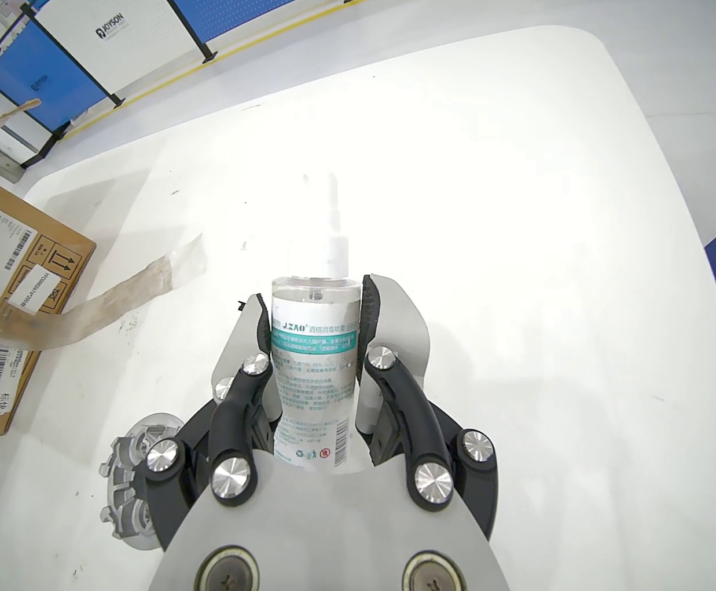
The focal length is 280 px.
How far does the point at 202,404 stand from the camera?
0.611 ft

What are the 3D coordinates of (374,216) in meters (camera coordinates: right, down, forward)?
(0.010, -0.058, 0.210)

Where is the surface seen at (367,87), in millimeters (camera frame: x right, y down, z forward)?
(9, -217, 280)

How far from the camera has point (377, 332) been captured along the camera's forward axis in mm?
95

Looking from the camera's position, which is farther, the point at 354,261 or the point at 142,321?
the point at 142,321

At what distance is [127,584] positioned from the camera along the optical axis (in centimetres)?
14.8

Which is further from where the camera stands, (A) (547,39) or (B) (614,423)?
(A) (547,39)

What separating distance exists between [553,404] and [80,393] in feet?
1.16

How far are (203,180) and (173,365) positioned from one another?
210 mm

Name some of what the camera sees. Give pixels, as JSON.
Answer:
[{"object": "clear spray bottle", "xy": [313, 387]}]

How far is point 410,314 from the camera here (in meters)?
0.10

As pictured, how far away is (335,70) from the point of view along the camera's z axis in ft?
5.30

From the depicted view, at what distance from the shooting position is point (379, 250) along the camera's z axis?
0.20 meters

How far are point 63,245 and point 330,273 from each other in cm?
37.8

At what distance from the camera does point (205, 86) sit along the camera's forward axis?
214.5cm

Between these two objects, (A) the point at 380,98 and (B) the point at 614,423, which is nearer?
(B) the point at 614,423

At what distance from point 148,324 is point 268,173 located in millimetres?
179

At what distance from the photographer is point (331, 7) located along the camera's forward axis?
204.2cm
